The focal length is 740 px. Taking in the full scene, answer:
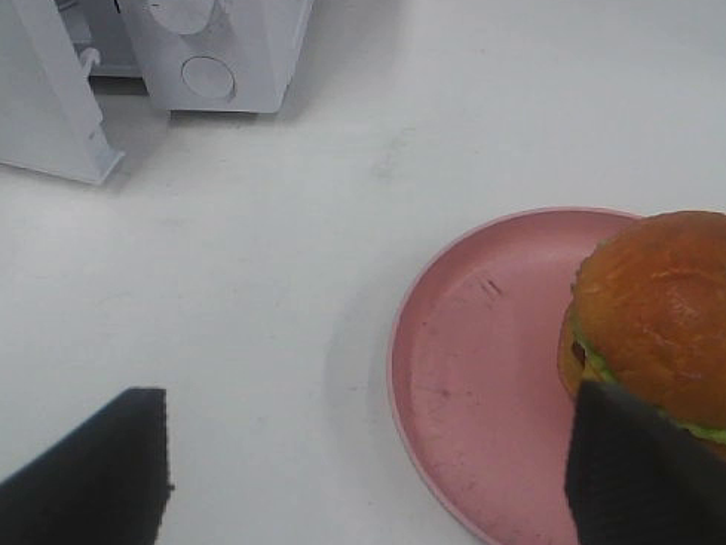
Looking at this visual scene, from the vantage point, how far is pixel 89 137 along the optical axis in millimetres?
465

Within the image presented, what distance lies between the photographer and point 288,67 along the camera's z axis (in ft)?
1.730

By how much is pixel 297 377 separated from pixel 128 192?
19.0cm

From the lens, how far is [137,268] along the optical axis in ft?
1.509

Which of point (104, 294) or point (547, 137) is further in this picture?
point (547, 137)

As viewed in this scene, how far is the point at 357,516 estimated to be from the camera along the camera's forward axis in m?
0.360

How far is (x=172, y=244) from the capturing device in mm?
470

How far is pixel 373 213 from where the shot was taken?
47.9 centimetres

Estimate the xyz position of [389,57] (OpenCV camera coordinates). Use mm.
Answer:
(21, -170, 579)

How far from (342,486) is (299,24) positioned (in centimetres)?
35.1

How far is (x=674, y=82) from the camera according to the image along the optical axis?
544mm

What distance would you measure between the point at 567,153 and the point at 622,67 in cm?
10.8

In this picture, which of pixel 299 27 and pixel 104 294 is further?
pixel 299 27

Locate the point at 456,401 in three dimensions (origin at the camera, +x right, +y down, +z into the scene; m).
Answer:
(0.049, 0.067, 0.388)

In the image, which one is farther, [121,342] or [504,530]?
[121,342]

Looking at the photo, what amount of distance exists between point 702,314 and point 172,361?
0.272 metres

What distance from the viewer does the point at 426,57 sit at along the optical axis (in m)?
0.577
